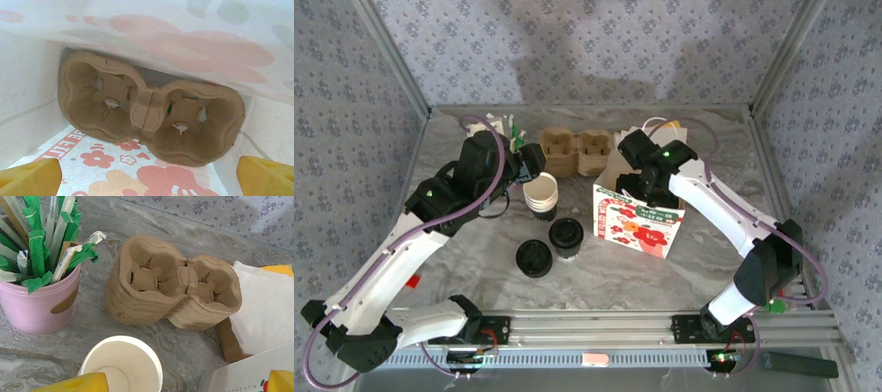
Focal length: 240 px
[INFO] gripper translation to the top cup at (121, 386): 0.094 meters left / 0.196 meters down / 0.184 meters forward
